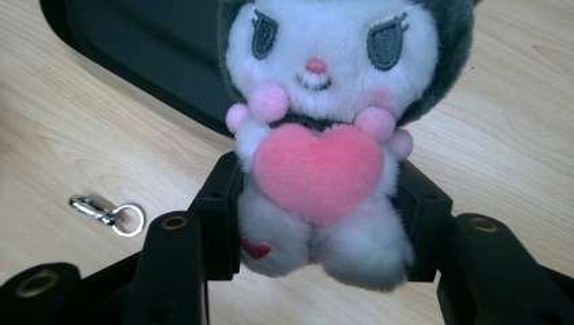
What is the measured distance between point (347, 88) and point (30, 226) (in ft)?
1.12

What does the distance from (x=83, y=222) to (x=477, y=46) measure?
1.279 ft

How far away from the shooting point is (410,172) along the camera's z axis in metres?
0.09

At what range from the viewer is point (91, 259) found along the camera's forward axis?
0.893 feet

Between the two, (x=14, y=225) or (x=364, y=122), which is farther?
(x=14, y=225)

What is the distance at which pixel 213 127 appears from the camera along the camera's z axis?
0.27m

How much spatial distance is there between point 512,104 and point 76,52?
40.4 centimetres

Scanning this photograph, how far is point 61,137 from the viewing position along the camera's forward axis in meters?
0.28

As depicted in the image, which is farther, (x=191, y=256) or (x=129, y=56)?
(x=129, y=56)

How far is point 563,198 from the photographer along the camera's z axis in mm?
236

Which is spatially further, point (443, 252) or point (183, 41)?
point (183, 41)

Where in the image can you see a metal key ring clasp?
(107, 214)

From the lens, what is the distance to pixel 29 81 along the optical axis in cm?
29.0

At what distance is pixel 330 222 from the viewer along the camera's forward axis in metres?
0.08

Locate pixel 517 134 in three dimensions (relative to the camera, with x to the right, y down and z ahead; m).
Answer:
(0.194, -0.024, 0.243)

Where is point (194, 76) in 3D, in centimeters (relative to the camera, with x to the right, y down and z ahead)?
(-8.5, -8.1, 27.3)

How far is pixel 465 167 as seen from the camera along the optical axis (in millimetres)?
245

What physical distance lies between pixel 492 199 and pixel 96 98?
368 mm
